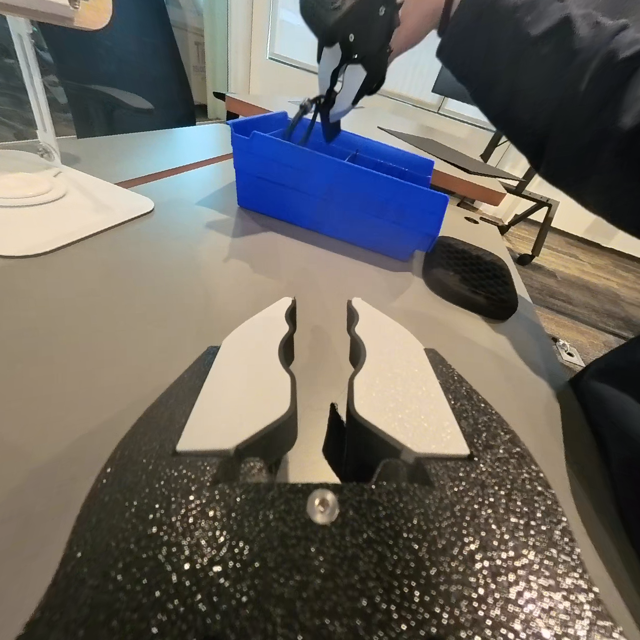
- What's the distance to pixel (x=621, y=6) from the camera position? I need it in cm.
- 28.2 cm.
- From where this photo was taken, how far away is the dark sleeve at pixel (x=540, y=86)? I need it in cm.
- 27.6 cm.
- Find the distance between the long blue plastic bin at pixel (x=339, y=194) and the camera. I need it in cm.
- 34.3 cm.
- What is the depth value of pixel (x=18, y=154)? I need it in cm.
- 34.3 cm.
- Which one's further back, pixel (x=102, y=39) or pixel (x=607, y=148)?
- Pixel (x=102, y=39).
